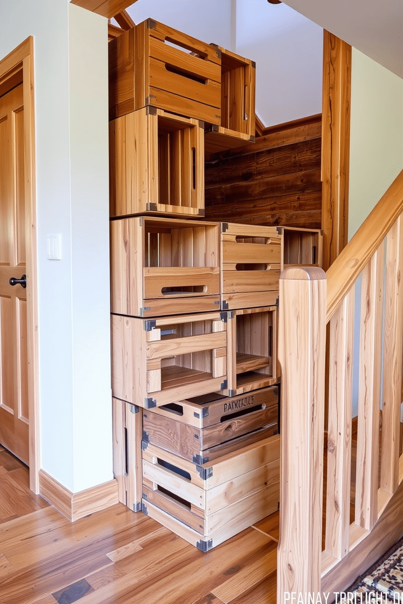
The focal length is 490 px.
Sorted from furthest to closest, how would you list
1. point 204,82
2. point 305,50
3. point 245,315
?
point 305,50
point 245,315
point 204,82

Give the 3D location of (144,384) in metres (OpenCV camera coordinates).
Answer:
(-0.21, 0.31, 1.80)

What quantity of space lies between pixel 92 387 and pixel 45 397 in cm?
29

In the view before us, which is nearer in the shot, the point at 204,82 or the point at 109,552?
the point at 109,552

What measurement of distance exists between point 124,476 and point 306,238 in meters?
1.56

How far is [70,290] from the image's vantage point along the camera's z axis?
1.86 meters

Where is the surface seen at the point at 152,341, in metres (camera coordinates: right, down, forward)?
(-0.18, 0.15, 1.81)

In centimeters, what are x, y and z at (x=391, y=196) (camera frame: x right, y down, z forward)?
(57, -31, 145)

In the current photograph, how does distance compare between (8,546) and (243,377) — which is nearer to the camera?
(8,546)

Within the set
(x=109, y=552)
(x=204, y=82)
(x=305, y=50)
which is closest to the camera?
(x=109, y=552)

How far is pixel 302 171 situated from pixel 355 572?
2.07 meters

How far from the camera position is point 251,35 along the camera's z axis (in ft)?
13.4

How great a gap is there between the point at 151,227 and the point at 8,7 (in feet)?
3.99

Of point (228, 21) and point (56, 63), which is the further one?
point (228, 21)

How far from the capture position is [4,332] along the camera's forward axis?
2.58m

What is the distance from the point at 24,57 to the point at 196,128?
32.1 inches

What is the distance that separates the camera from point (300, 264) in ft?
8.56

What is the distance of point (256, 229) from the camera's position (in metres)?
2.10

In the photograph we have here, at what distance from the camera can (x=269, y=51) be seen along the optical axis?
153 inches

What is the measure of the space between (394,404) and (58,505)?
138 centimetres

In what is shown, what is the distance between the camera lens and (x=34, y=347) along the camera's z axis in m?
2.13

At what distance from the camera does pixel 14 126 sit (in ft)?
7.68

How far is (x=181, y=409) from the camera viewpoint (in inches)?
77.7
